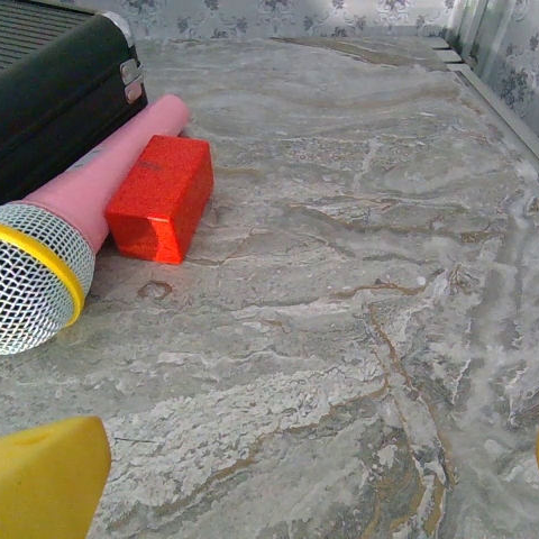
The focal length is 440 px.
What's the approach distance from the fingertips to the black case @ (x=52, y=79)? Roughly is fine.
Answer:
about 14 cm
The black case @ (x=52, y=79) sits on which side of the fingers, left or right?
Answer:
left
